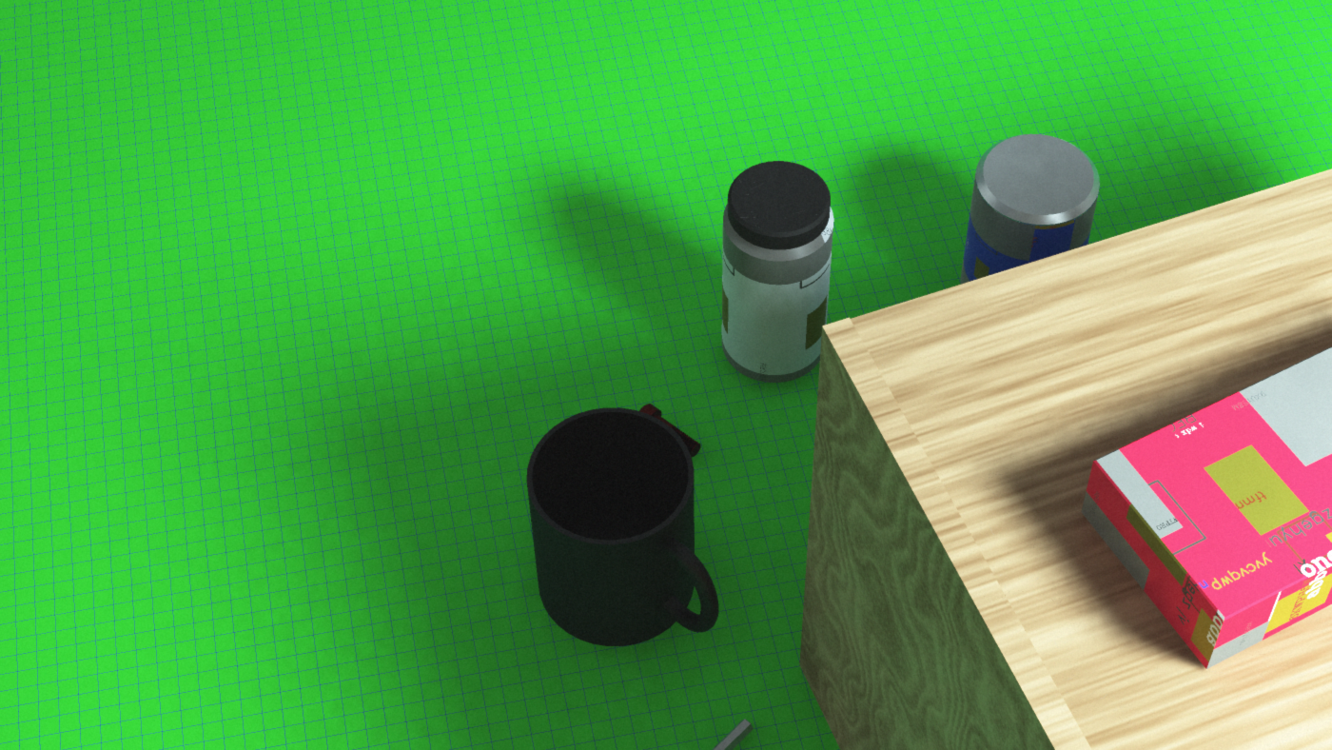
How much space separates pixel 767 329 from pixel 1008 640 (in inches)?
17.53

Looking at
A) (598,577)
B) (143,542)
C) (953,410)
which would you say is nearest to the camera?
(953,410)

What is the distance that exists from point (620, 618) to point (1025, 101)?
0.508 m

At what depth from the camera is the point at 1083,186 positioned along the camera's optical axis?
1.312 metres

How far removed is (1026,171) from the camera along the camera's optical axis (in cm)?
132.0

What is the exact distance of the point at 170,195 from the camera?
1467 millimetres

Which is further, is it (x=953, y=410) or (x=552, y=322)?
(x=552, y=322)

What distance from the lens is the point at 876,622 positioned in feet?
3.484

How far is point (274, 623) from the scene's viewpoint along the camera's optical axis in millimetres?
1263

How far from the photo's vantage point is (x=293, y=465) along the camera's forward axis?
133.1cm

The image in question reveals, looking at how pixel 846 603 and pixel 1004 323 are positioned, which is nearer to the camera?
pixel 1004 323

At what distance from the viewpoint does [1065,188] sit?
131.1cm

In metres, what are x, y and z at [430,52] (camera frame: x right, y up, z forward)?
(-0.165, 0.226, 1.547)

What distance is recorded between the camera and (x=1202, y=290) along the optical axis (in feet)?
3.319

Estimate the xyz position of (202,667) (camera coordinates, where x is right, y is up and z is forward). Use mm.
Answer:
(-262, -165, 1246)

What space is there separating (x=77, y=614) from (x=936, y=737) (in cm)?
52.7

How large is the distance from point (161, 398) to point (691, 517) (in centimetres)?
36.8
